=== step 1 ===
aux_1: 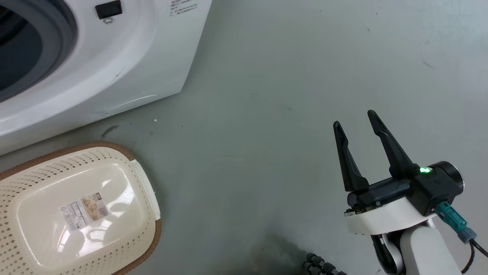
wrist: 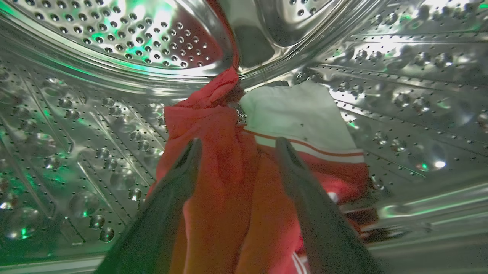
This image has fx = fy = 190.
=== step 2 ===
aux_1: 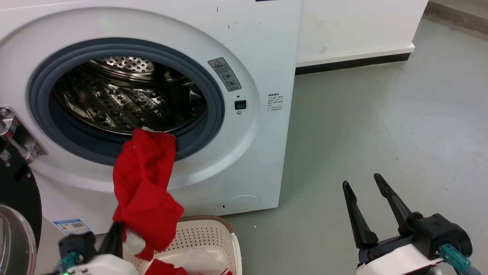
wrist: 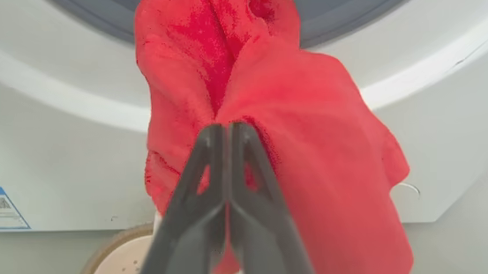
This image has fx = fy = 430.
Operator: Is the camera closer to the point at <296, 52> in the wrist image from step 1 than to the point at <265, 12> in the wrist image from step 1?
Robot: no
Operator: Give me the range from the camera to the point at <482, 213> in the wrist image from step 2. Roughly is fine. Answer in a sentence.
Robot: The camera is separated from the point at <482, 213> in the wrist image from step 2 by 25 inches.
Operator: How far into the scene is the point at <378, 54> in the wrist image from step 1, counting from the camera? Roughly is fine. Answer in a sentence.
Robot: The estimated depth of the point at <378, 54> in the wrist image from step 1 from the camera is 10 inches.
